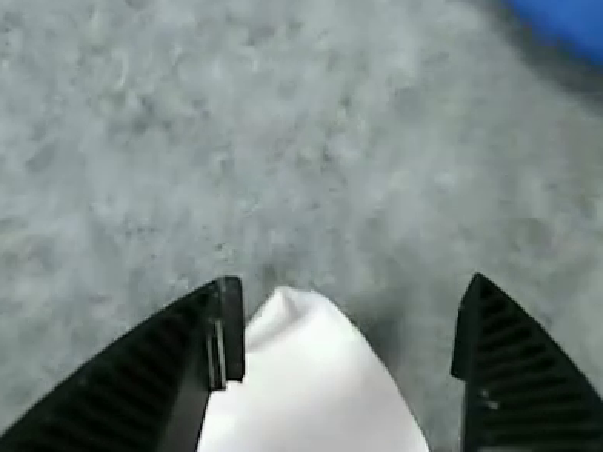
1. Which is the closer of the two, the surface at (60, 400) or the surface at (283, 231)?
the surface at (60, 400)
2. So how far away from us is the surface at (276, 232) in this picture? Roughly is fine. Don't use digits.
fifteen centimetres
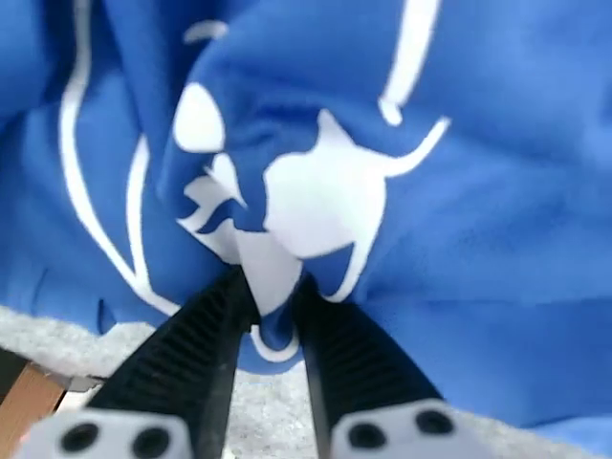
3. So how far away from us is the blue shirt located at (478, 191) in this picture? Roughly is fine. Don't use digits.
ten centimetres
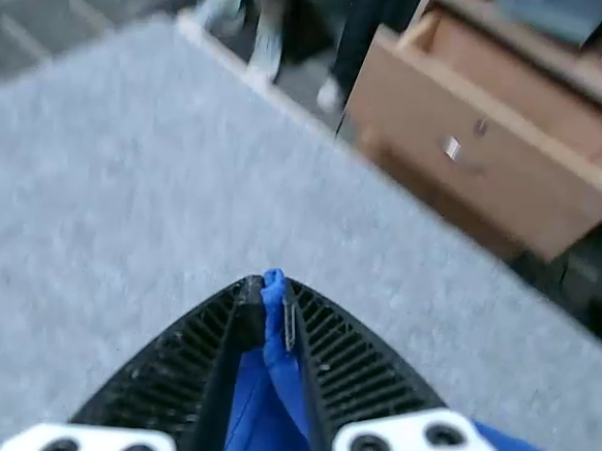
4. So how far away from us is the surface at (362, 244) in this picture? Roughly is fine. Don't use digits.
forty-four centimetres
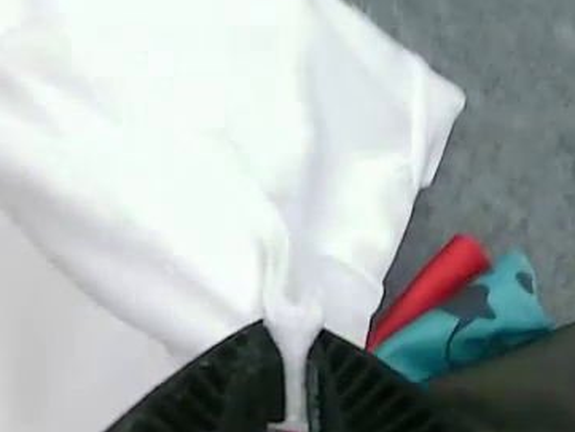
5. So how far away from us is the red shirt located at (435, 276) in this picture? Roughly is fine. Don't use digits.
twenty-eight centimetres
